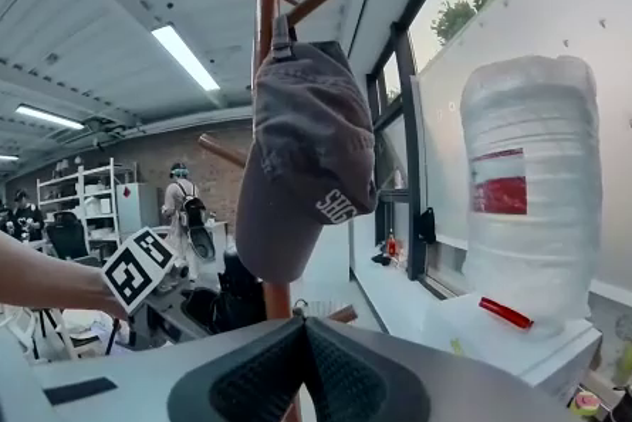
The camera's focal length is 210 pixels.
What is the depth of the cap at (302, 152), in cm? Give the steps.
True size ≈ 10.0 cm
Edges: (253, 145), (374, 163)
Size in the image = √((374 − 253)² + (163 − 145)²) = 122 px
Depth = focal length × true size ÷ size in the image = 210 × 10.0 ÷ 122 = 17.2 cm
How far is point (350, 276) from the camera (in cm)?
277.7
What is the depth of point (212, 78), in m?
2.11
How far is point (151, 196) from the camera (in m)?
3.44
